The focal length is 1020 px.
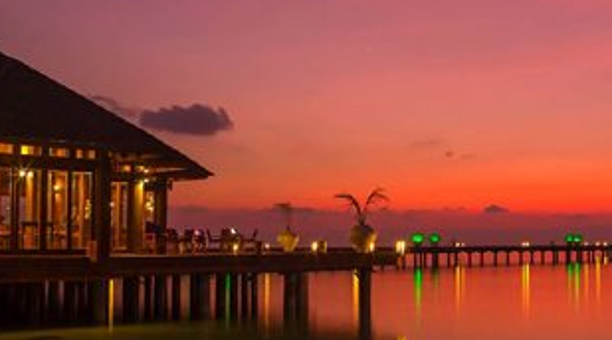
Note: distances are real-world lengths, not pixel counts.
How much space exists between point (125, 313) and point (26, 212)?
4644 mm

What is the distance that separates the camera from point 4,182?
32241mm

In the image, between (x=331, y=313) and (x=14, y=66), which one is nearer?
(x=14, y=66)

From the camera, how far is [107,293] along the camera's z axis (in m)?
41.9

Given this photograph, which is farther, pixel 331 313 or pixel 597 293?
pixel 597 293

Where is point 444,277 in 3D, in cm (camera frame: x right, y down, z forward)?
(1088, 846, 7888)

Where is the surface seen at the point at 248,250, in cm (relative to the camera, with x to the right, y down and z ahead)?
(-182, 259, 3275)

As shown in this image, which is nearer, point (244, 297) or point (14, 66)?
point (14, 66)

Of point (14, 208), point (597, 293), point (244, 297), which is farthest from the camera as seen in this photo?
point (597, 293)

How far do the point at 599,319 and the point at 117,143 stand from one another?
2064cm

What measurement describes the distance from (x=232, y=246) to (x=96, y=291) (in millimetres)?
4573

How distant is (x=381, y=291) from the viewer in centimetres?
5926

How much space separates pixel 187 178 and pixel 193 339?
8.18 meters

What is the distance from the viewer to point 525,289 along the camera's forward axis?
60438 millimetres

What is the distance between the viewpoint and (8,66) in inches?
1166

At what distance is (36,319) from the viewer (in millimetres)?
29652

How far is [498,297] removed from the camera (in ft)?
171

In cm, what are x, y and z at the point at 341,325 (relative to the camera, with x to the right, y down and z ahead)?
(121, 528, 3425)

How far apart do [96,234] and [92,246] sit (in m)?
0.41

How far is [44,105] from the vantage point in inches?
1124

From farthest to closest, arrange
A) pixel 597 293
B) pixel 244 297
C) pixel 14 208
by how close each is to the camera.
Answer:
1. pixel 597 293
2. pixel 244 297
3. pixel 14 208

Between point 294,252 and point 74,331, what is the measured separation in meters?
8.54

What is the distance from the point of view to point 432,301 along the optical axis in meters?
49.4
